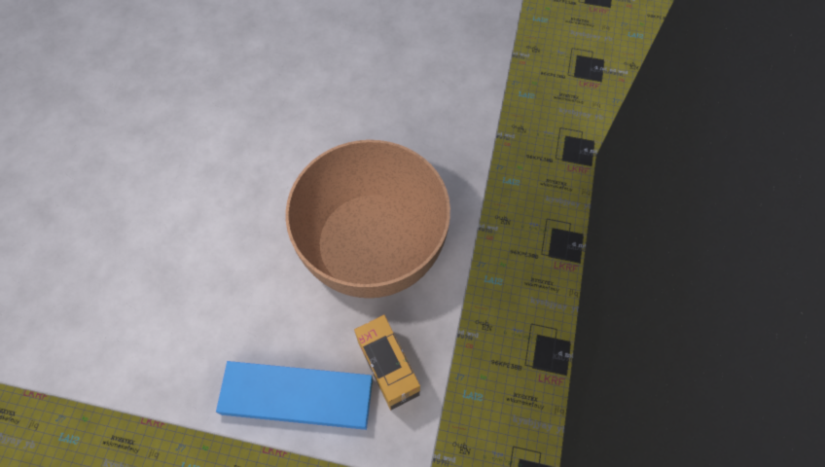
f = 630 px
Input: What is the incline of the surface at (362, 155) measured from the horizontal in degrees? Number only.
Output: 85
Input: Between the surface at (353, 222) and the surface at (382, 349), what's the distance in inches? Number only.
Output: 10.3
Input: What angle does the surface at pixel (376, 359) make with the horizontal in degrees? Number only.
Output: 0
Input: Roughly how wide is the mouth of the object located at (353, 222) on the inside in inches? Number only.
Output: 9.6
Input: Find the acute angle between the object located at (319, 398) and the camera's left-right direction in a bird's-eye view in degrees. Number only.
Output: 6
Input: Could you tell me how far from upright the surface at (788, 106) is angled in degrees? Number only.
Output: 0
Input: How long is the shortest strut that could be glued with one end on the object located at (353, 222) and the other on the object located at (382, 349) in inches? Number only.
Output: 1.2
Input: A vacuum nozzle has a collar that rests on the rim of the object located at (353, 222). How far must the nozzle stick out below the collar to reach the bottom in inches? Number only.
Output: 4.8
